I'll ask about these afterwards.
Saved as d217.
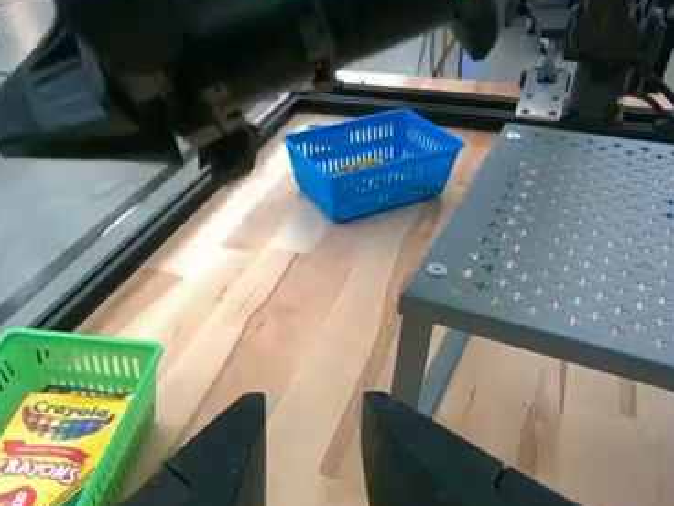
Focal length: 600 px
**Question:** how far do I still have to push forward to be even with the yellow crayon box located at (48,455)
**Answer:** 19.5 cm

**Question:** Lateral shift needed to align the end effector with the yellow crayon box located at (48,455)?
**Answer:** Left: 13.3 cm

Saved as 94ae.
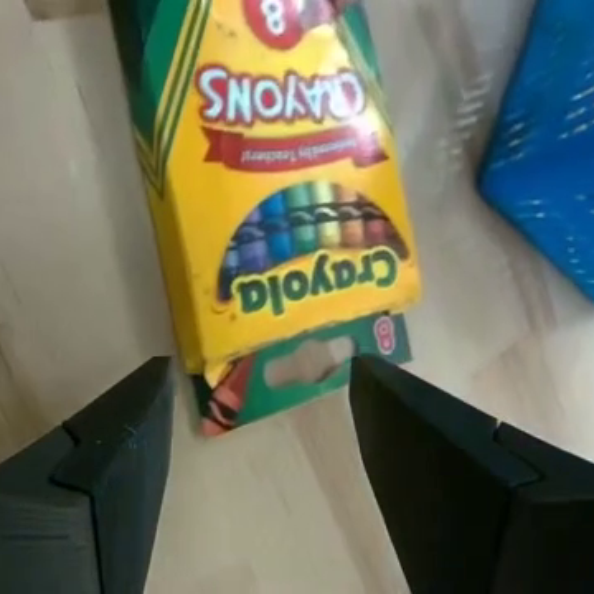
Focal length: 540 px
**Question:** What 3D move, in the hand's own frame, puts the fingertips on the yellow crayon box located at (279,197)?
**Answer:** Right: 0.3 cm, up: 3.2 cm, forward: 3.4 cm

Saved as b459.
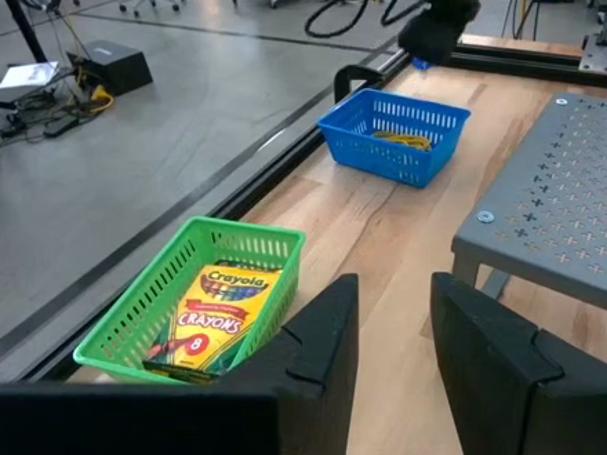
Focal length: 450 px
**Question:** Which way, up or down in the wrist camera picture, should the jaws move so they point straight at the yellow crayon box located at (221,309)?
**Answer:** Down

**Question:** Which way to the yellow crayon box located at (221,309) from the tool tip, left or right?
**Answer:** Left

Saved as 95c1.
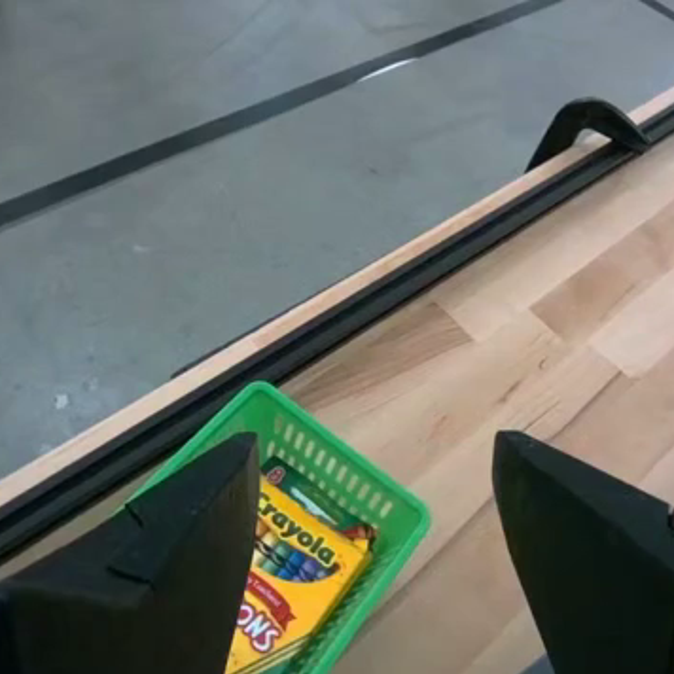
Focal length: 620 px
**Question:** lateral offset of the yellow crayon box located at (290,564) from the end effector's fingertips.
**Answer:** Left: 2.7 cm

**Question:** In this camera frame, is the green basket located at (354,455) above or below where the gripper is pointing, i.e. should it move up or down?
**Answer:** Down

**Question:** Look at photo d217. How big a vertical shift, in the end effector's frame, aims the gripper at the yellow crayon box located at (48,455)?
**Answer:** Down: 14.0 cm

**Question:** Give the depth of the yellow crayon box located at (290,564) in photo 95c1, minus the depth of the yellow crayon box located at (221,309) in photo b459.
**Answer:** -5.7 cm

